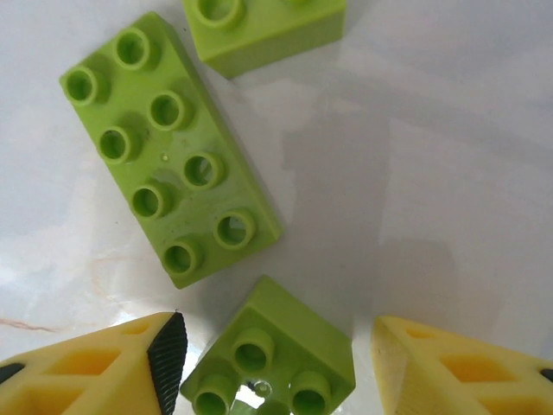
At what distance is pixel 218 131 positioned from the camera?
3.18 inches

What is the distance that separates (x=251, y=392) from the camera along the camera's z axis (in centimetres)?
9.1

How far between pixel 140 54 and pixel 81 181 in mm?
42

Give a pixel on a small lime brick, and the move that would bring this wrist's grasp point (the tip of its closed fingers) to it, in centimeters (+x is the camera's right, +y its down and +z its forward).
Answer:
(276,342), offset (-0.1, -0.2, -1.4)

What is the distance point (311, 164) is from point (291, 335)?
1.68 inches

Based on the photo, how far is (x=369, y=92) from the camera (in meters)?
0.083

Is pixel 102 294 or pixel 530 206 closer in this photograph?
pixel 530 206

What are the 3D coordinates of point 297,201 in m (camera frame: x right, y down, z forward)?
(0.006, -0.002, 0.090)

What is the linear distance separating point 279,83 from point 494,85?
0.051 m

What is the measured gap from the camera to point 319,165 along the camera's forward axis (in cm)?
8.8

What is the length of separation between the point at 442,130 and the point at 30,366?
0.102 m

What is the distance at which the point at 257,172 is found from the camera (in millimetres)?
91

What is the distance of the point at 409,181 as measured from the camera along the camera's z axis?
0.280 ft

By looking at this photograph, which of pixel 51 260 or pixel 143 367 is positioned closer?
pixel 143 367

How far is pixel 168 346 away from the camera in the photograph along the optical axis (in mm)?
82

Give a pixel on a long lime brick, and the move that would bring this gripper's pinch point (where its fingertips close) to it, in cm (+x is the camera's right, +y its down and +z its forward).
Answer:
(168,161), offset (-2.7, -4.5, -1.1)

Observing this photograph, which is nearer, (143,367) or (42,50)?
(143,367)

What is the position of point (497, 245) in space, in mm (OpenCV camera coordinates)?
(56, 10, 84)

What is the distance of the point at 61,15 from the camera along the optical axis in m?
0.093
